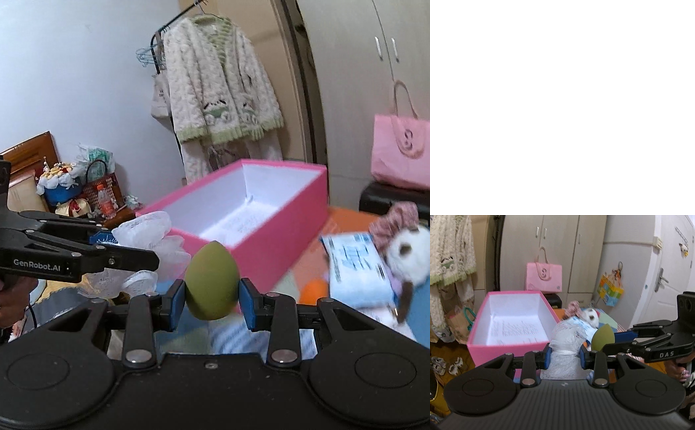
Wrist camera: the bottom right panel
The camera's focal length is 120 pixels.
Question: What's the distance to the pink box at (509, 320) from the camera position (centimetres)? Tell me briefly.
Answer: About 44.0 centimeters from the camera.

Question: How much depth separates the spot at pixel (659, 341) from the spot at pixel (568, 238) (centimetres)? Tell me briefly.
Answer: Something like 87.7 centimeters.

Question: Is the spot at pixel (577, 276) less than 50 centimeters out from the lens? Yes or no?
Answer: No

Question: I'd like the distance from the camera to the spot at pixel (465, 356). (in centimetres) Tell me briefly.
Answer: Estimated at 89.7 centimeters.

Question: Give me the range from the camera to the spot at pixel (504, 223). (in centimetres) Tell me briefly.
Answer: About 72.5 centimeters.

